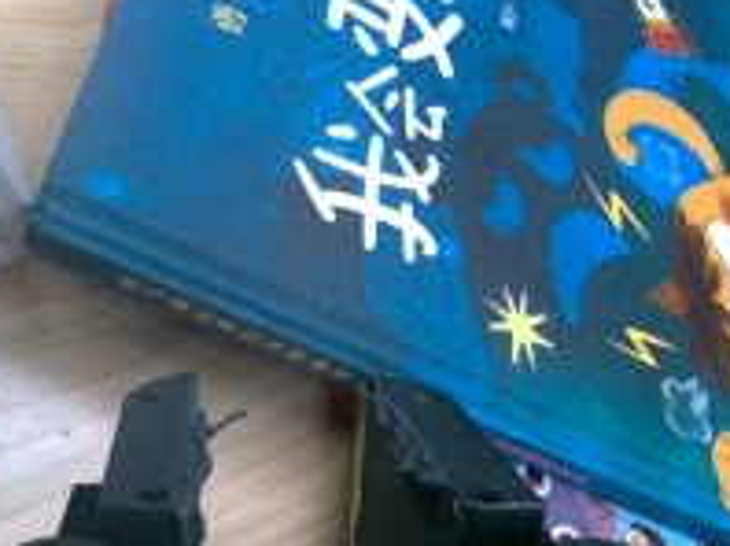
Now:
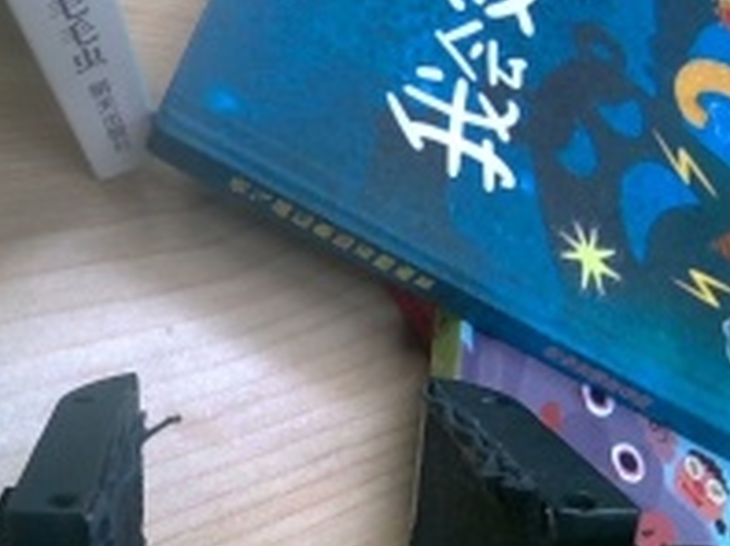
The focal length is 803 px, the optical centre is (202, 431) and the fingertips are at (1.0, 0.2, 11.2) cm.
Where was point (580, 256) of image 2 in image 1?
[510, 326]
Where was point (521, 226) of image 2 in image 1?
[446, 299]
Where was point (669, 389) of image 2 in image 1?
[607, 464]
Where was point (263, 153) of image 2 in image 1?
[156, 243]
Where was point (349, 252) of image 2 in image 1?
[257, 345]
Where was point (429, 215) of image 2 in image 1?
[344, 297]
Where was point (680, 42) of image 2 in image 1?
[607, 72]
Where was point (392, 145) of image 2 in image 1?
[302, 220]
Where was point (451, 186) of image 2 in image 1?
[368, 260]
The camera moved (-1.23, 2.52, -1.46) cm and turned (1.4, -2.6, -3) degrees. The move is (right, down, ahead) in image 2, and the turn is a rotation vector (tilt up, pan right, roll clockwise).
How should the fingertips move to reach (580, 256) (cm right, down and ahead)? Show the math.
Match in image 1: (510, 326)
Lens distortion: small
Corrected for the turn = (510, 326) rotated by (-1.4, 2.6, 3) degrees = (556, 362)
Disparity in y = 362 - 256 = 106 px
Pixels from centre = 362 - 431 = -69 px
Depth = (focal length * move down - pixels from centre * move ahead) / disparity = (803 * 2.52 - (-69) * (-1.46)) / 106 = (2023.56 - 100.74) / 106 = 1922.82 / 106 = 18.1 cm
Right of the camera = (x - centre x) * depth / focal length = (580 - 202) * 18.1 / 803 = 8.5 cm
Down from the camera = (y - centre y) * depth / focal length = (256 - 431) * 18.1 / 803 = -3.9 cm
Offset = (right, down, depth) - fingertips = (8.5, -3.9, 18.1) - (1.0, 0.2, 11.2) = (7.5, -4.1, 6.9) cm
Between the fingers? no
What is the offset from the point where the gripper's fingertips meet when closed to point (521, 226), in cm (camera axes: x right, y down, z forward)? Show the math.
Match in image 1: (446, 299)
Lens distortion: small
Corrected for the turn = (446, 299) rotated by (-1.4, 2.6, 3) degrees = (492, 331)
Disparity in y = 331 - 226 = 105 px
Pixels from centre = 331 - 431 = -100 px
Depth = (focal length * move down - pixels from centre * move ahead) / disparity = (803 * 2.52 - (-100) * (-1.46)) / 105 = (2023.56 - 146) / 105 = 1877.56 / 105 = 17.9 cm
Right of the camera = (x - centre x) * depth / focal length = (521 - 202) * 17.9 / 803 = 7.1 cm
Down from the camera = (y - centre y) * depth / focal length = (226 - 431) * 17.9 / 803 = -4.6 cm
Offset = (right, down, depth) - fingertips = (7.1, -4.6, 17.9) - (1.0, 0.2, 11.2) = (6.1, -4.8, 6.7) cm
Between the fingers? no
